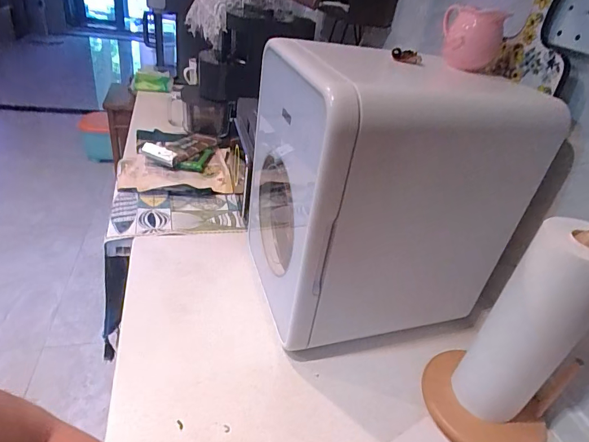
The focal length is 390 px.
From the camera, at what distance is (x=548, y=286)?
0.416 metres

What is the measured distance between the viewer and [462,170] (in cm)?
51.1

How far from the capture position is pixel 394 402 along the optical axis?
1.800 ft

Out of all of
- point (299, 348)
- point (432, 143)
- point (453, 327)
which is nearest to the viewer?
point (432, 143)

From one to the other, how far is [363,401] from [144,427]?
0.288 m

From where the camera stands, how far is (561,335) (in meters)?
0.439

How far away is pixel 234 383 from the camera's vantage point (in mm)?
552

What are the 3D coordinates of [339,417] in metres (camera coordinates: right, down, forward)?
(0.060, 0.264, 0.530)

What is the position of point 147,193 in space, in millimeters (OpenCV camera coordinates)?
(-346, -64, 928)

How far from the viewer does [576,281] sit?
1.298 ft

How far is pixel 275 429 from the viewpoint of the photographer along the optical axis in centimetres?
50.5

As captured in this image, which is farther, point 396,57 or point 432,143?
point 396,57

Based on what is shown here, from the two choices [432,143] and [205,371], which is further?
[205,371]

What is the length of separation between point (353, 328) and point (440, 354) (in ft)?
0.472

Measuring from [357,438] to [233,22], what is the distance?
1.116 metres

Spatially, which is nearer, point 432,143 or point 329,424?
point 432,143

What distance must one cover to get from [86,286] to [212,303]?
1.343 metres

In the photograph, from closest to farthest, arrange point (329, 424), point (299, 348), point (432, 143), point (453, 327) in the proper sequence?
1. point (432, 143)
2. point (329, 424)
3. point (299, 348)
4. point (453, 327)

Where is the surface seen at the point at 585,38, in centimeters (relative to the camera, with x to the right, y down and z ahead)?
(35.5, -22.3, 48.1)

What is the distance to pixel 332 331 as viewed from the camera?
0.604 m

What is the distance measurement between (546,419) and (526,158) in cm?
36.5

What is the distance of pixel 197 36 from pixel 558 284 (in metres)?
1.445

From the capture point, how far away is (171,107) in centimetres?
126.0
